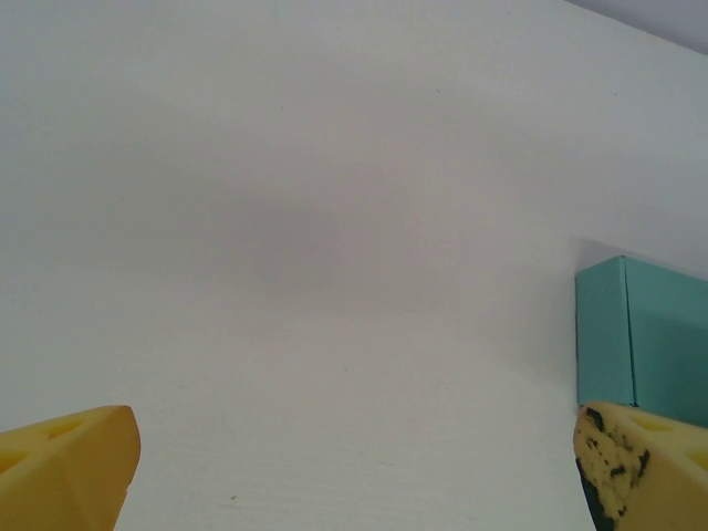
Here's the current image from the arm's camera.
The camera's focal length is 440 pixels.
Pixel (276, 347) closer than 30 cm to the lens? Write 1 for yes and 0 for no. 1
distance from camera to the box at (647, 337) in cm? 27.8 cm from the camera.
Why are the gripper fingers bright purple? They aren't purple; the gripper fingers are yellow.
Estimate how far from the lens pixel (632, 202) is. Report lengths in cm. I'd say 37.5 cm.
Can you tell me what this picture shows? A mostly bare white surface with a teal box at the right edge and two yellow gripper fingers in the lower corners.
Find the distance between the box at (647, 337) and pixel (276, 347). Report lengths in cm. Somewhere around 23.8 cm.
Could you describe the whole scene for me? The camera looks at a plain white surface with soft shadows and a few tiny dark specks. A teal box sits at the right, partly cut off by the edge of the photo. Two yellow gripper fingers poke in from the bottom corners, and the right one has dark marks on it.
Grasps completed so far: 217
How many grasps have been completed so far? 217 grasps
